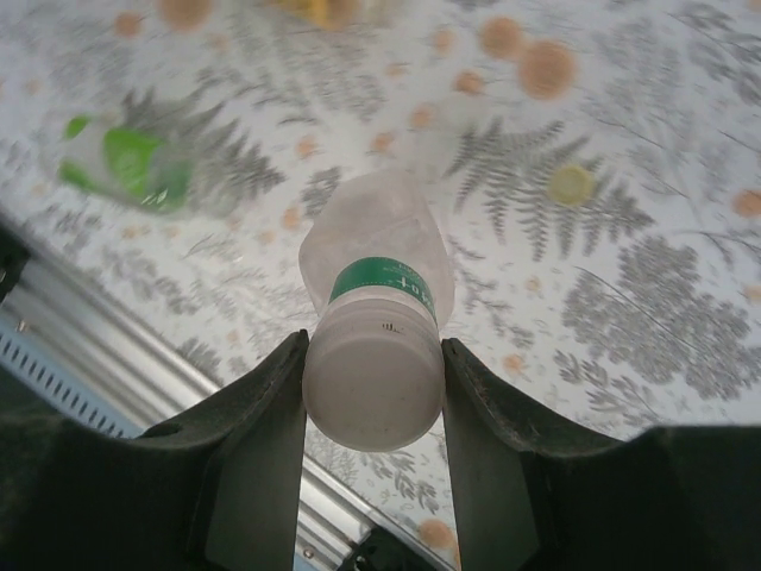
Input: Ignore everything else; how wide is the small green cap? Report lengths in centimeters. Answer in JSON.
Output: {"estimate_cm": 3.3}
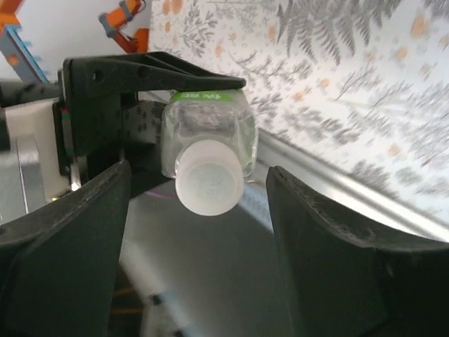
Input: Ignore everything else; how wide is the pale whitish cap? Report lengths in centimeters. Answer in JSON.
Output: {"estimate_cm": 3.2}
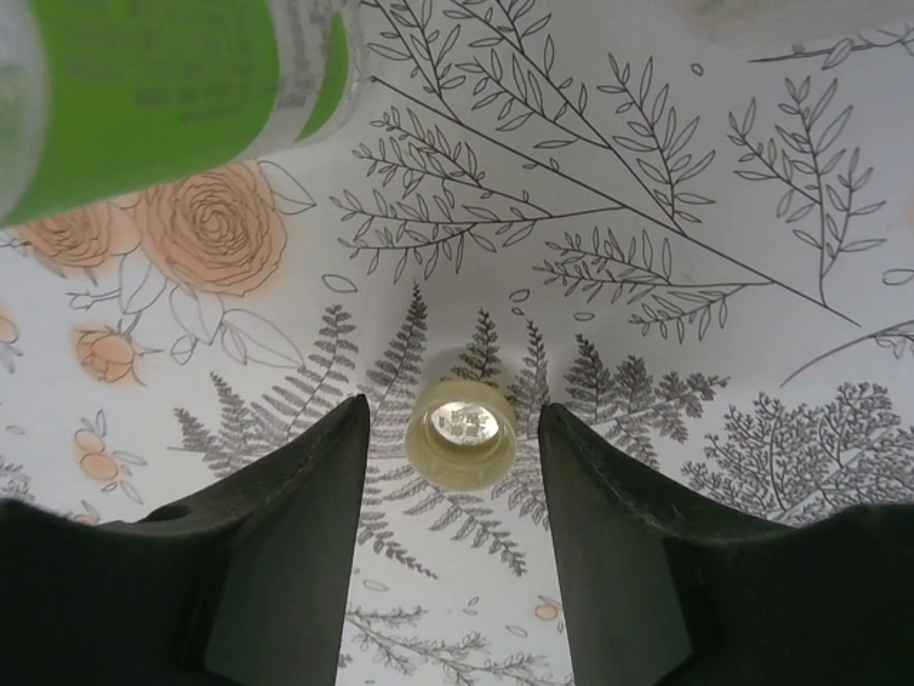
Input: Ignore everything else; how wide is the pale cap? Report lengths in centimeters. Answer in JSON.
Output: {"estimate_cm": 3.0}
